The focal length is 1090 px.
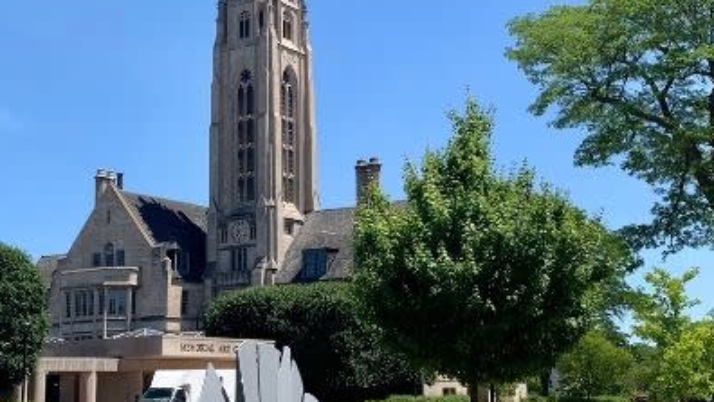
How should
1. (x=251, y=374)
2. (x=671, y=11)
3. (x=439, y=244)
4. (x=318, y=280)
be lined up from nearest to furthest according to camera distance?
(x=251, y=374) < (x=439, y=244) < (x=671, y=11) < (x=318, y=280)

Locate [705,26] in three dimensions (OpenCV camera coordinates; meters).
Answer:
(11.63, -5.84, 36.96)

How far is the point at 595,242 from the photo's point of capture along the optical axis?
22886mm

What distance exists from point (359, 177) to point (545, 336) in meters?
52.4

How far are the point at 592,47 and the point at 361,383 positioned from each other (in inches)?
936

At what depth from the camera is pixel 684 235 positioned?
38.2m

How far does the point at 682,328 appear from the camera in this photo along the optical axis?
24.2 metres

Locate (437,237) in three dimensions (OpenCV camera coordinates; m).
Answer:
(1.57, 0.71, 21.62)

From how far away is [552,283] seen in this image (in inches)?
855

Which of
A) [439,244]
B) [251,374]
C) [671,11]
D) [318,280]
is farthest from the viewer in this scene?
[318,280]

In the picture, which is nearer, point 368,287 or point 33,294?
point 368,287

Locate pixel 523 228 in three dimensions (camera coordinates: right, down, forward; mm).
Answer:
(3222, 521, 21360)

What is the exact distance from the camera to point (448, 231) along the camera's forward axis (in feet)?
70.9

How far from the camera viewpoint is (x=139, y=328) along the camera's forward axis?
76.0 meters

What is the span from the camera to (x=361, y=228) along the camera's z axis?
22.8 metres

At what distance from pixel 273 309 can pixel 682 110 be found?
2781 cm

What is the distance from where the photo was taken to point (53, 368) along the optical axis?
153 feet

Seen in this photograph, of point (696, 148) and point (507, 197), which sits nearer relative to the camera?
point (507, 197)

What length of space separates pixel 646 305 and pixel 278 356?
2047 cm

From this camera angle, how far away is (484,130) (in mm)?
22744

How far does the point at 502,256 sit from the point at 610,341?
41.0 m

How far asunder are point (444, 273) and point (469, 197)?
1.72 m
